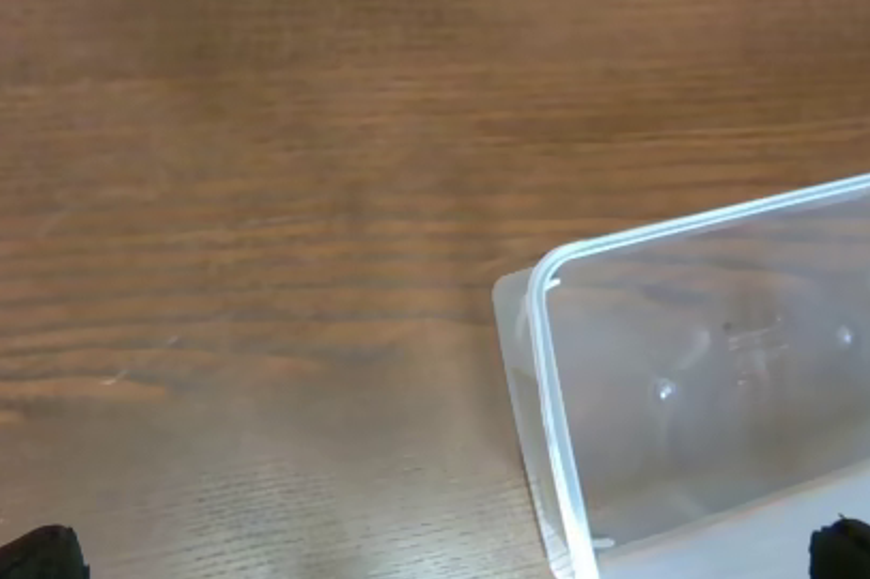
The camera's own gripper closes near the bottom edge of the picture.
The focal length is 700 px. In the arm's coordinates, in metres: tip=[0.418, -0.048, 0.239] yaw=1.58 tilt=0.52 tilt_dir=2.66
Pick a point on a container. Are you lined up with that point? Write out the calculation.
Container: at (794, 387)
Spot straight below the gripper: (340, 379)
Offset right in the image ≈ 0.257 m
Offset up in the image ≈ -0.009 m
Image right, in the arm's axes = (cos(yaw), sin(yaw)) = (cos(1.58), sin(1.58)) = (-0.009, 1.000)
Image up, in the arm's axes = (-sin(yaw), cos(yaw)) = (-1.000, -0.009)
Move = offset right · image right + offset up · image up = 0.257 · (-0.009, 1.000) + (-0.009) · (-1.000, -0.009) = (0.007, 0.257) m
New position = tip + move = (0.418, -0.048) + (0.007, 0.257) = (0.425, 0.209) m
Distance to move = √(0.007² + 0.257²) = 0.257 m
Lined up (within 0.02 m)? 0.257 ≥ 0.02, so no
